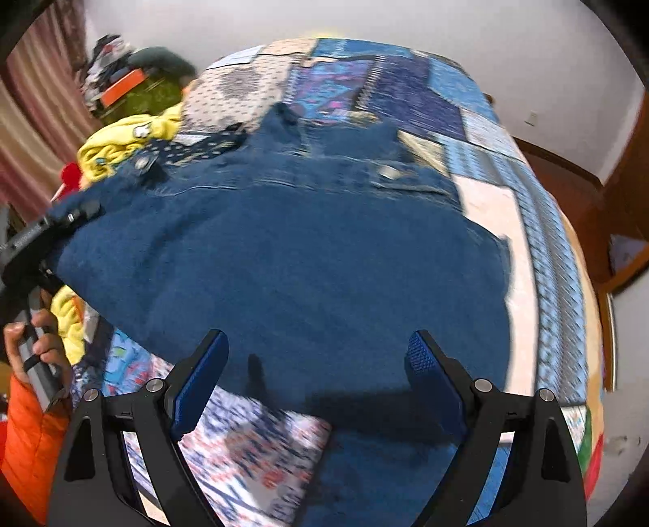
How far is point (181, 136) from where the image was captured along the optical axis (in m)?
0.433

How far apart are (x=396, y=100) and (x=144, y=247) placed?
44.8 cm

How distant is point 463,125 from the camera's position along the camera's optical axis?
365 mm

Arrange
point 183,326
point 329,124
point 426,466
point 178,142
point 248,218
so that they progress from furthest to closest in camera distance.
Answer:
point 178,142 → point 329,124 → point 248,218 → point 183,326 → point 426,466

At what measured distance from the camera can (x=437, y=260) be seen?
18.1cm

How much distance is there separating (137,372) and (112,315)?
0.191 ft

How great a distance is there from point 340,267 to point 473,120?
1.539 ft

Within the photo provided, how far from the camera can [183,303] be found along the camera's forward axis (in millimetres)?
175

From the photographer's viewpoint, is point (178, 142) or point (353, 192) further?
point (178, 142)

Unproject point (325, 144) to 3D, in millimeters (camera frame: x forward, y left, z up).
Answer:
(251, -10, 135)

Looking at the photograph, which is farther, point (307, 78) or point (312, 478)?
point (307, 78)

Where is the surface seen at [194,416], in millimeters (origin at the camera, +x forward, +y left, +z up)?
(67, 41, -51)

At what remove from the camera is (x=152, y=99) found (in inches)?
39.43

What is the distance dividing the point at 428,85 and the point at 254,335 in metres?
0.559

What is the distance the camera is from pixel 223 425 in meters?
0.139

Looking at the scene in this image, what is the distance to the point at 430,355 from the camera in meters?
0.087

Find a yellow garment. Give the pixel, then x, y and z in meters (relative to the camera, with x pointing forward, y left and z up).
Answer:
[122,142], at (0.360, 0.411, 0.266)

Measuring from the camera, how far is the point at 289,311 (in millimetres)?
171

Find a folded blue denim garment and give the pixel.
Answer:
[292,260]

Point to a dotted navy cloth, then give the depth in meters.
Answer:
(195,150), 0.384 meters
